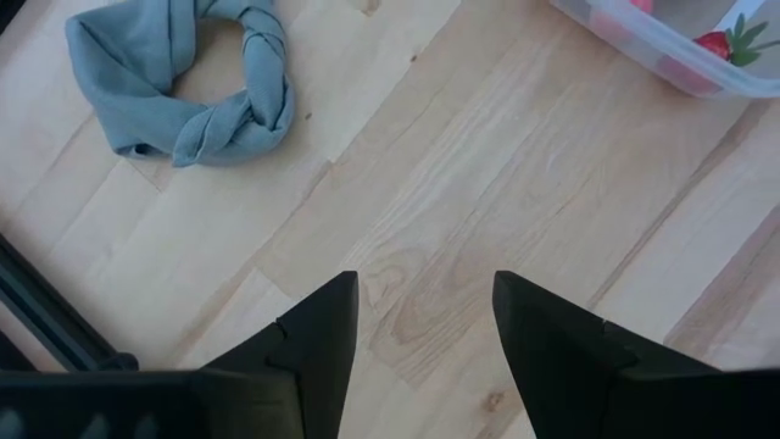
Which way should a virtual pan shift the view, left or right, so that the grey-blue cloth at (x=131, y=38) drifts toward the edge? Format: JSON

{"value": "right"}

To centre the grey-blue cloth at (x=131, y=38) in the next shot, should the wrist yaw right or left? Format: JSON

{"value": "left"}

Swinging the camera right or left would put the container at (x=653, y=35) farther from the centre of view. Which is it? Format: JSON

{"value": "left"}

